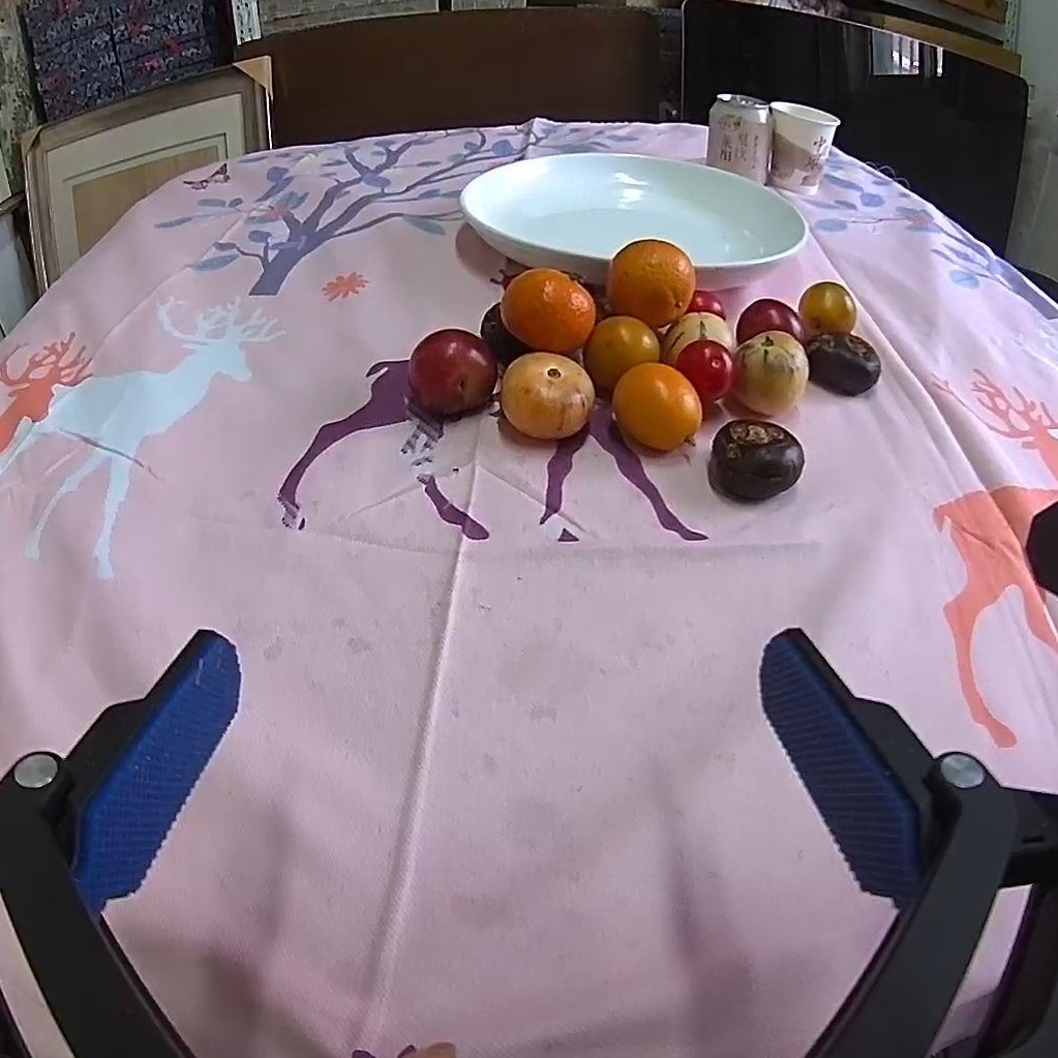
[request] Does a leftward nudge carry the paper cup at (804,135) away from the centre or toward the centre of the image?
[reply] toward the centre
[request] If you traced a finger across the picture starting from its right side, would it hit the red apple at (768,312) after the red round fruit at (453,364)?
[reply] no
[request] If a second camera were placed far out along the first camera's view direction, facing back at it, which object would it see as more distant, the red round fruit at (453,364) or the can at (741,121)?
[reply] the red round fruit
[request] Rotate the picture 270 degrees clockwise. Does the red round fruit at (453,364) end up below or above the paper cup at (804,135)?
[reply] below
[request] Splitting the image down the middle, would the left piece hold less or more of the can at (741,121) than the right piece?
[reply] less
[request] If this photo were rotated 180 degrees, which side would the can at (741,121) be on, right or left?
[reply] left
